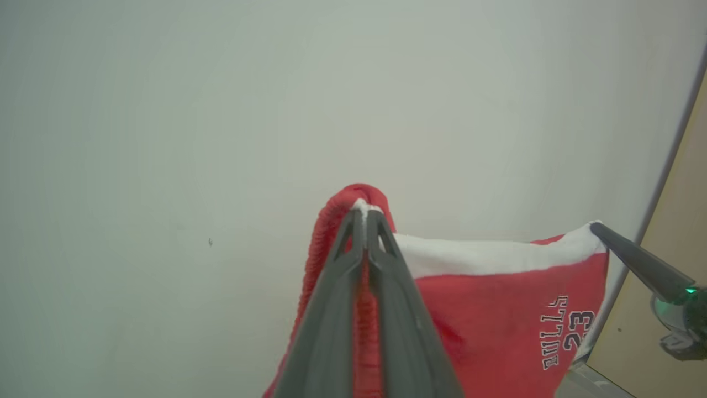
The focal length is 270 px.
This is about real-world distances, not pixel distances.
From pixel (225, 169), how far is pixel (477, 136)? No need to be exact.
Straight line: 0.40 m.

Estimate the distance from the camera to pixel (451, 163). No need to be exact.
Roughly 0.45 m.

Which is the more faraway one, pixel (477, 136) or pixel (204, 12)?
Looks like pixel (477, 136).

Pixel (193, 48) is how far from the camera? No need to be exact.
Roughly 0.25 m.

Relative to the camera, is pixel (386, 55) nearer than pixel (225, 169)?
no

Distance of pixel (279, 247) from camera < 0.2 m?
no

